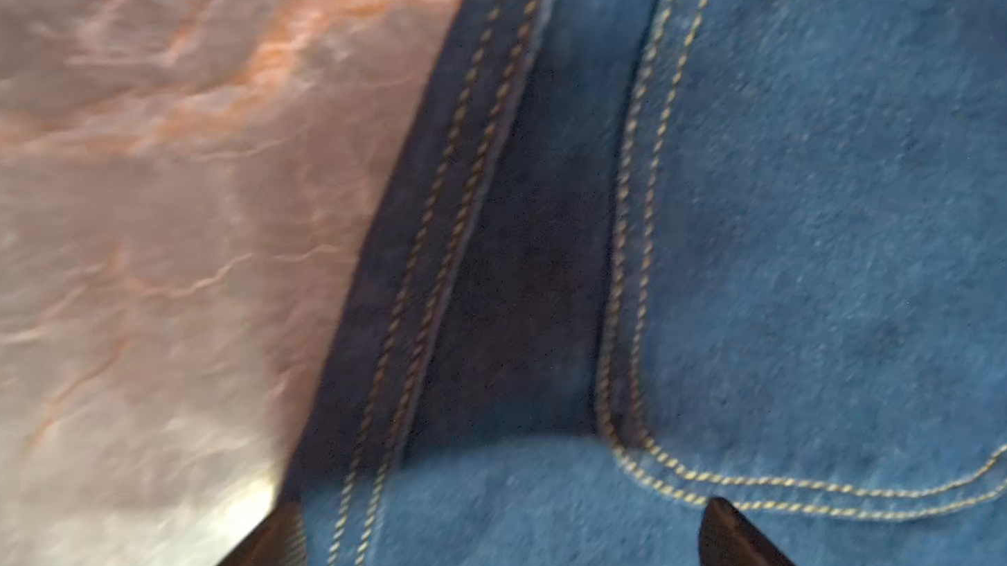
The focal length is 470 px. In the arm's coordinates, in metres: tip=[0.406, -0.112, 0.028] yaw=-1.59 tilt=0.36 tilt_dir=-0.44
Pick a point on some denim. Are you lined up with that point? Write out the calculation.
Denim: at (776, 207)
Where the gripper would land: (487, 484)
Offset right in the image ≈ 0.061 m
Offset up in the image ≈ 0.059 m
Image right, in the arm's axes = (cos(yaw), sin(yaw)) = (cos(-1.59), sin(-1.59)) = (-0.019, -1.000)
Image up, in the arm's axes = (-sin(yaw), cos(yaw)) = (1.000, -0.019)
Move = offset right · image right + offset up · image up = 0.061 · (-0.019, -1.000) + 0.059 · (1.000, -0.019) = (0.058, -0.062) m
New position = tip + move = (0.406, -0.112) + (0.058, -0.062) = (0.464, -0.174) m
Length of the move = √(0.058² + (-0.062)²) = 0.085 m
Lined up (within 0.02 m)? 0.085 ≥ 0.02, so no
